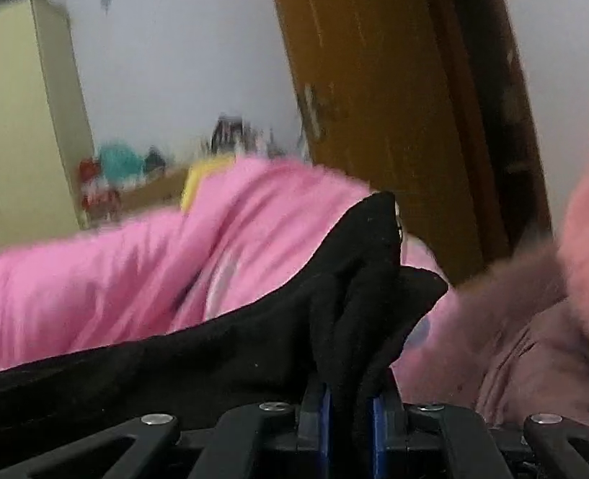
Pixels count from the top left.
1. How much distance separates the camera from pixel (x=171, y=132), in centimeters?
Around 229.7 cm.
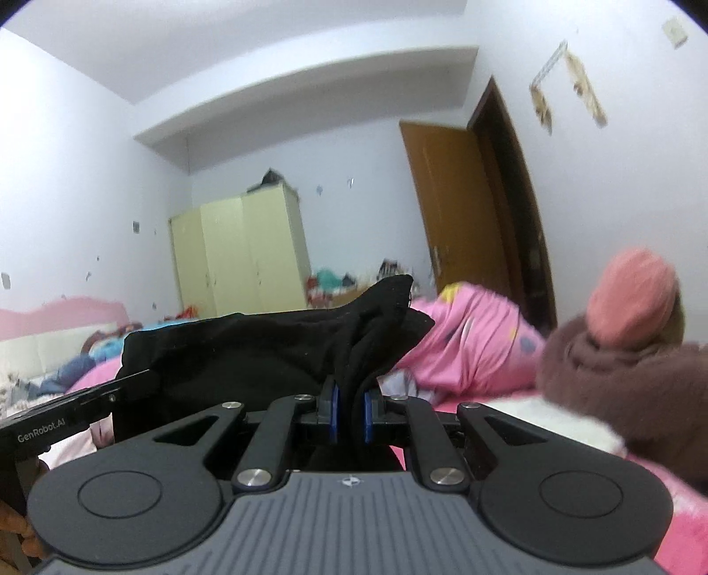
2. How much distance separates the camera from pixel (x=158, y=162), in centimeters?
Around 223.6 cm.
